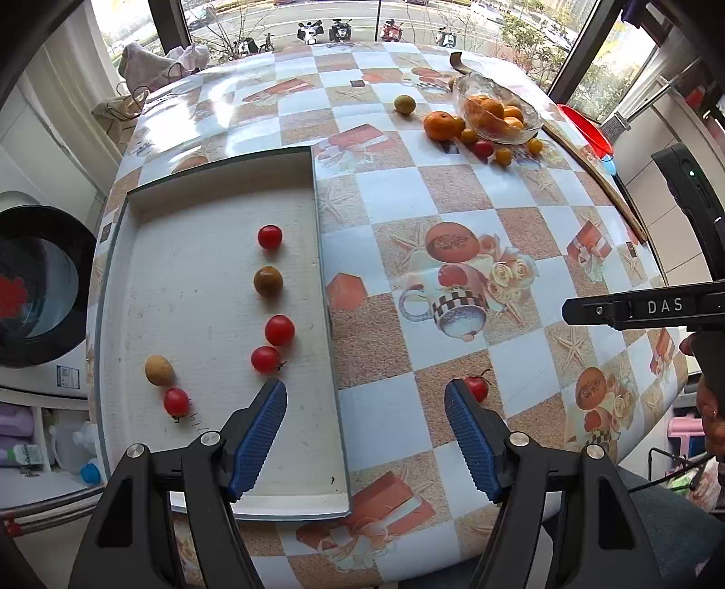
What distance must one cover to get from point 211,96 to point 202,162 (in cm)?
18.1

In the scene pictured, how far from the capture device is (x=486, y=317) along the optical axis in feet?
0.718

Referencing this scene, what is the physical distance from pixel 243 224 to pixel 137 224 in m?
0.140

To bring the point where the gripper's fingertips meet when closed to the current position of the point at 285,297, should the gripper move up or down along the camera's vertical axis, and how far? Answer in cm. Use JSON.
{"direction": "up", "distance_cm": 4.4}

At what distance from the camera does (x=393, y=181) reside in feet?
0.828

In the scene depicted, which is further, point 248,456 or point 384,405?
point 384,405

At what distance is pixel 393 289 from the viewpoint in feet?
0.723

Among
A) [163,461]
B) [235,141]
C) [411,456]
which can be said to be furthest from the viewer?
[235,141]

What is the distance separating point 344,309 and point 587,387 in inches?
9.79

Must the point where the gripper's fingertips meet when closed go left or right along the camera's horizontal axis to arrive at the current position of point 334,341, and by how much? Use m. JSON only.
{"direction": "left", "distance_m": 0.023}

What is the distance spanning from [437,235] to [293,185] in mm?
143

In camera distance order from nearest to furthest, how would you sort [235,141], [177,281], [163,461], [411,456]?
[163,461], [411,456], [177,281], [235,141]

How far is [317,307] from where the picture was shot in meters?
0.210

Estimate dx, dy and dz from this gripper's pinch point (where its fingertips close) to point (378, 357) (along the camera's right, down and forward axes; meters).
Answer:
(0.010, 0.001, 0.075)

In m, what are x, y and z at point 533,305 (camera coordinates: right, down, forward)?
(0.155, -0.003, 0.225)

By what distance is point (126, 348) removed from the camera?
0.186 m

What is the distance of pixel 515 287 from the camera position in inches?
9.00

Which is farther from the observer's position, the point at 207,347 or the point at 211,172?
the point at 211,172

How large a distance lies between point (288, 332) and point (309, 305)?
1.22 inches

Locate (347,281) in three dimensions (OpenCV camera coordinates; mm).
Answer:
(-14, -22, 220)

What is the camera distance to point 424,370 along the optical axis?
20.4 cm

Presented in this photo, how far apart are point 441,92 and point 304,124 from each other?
0.714 feet

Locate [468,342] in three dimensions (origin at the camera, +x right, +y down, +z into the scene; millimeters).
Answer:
(83, 26, 212)

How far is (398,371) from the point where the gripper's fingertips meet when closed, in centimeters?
7.8

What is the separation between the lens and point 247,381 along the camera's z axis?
188 millimetres

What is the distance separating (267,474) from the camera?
0.170 metres

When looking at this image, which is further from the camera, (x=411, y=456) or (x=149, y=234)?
(x=149, y=234)
